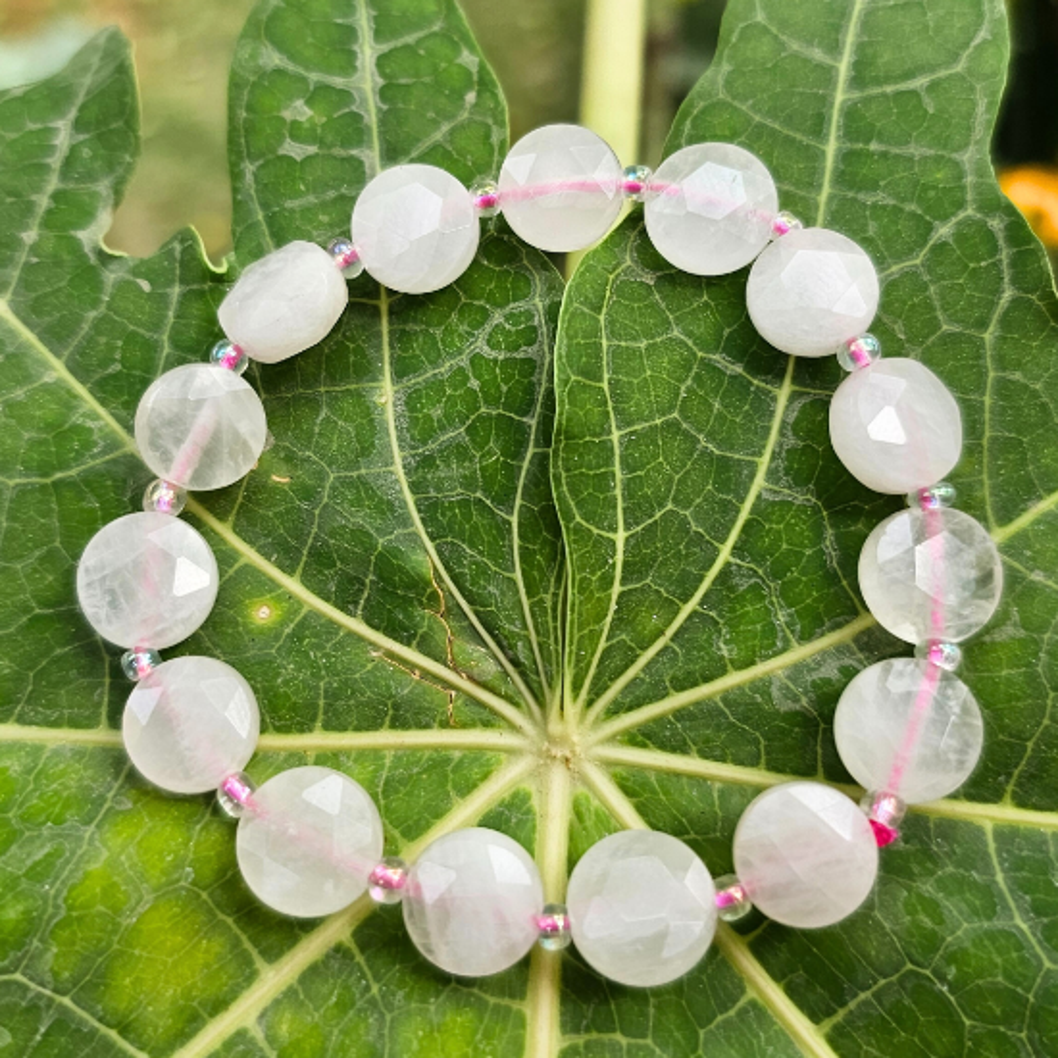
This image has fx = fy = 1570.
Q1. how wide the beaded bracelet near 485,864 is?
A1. 71 mm or so.

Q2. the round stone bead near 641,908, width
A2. I'd say 12 mm.

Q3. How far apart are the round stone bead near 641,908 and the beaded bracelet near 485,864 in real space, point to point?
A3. Best guess: 12 mm.

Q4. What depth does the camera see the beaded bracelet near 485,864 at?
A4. Roughly 117 mm.

